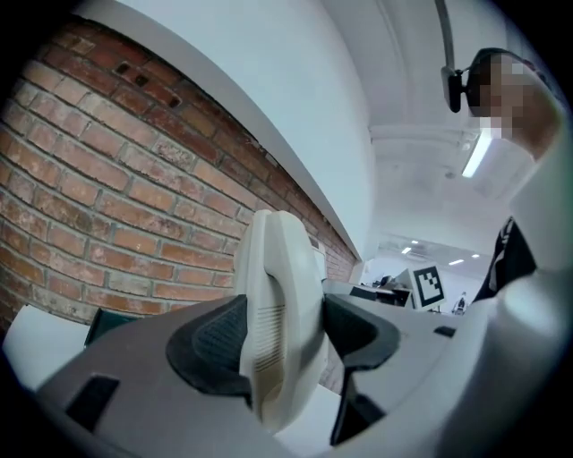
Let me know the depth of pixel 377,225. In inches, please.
102.7 inches
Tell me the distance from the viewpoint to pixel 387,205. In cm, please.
229.6 centimetres
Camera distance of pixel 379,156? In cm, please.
177.4 centimetres
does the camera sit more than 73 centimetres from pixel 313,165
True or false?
false
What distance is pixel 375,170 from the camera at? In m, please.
1.919 metres
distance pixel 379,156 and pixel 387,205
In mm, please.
1002 millimetres
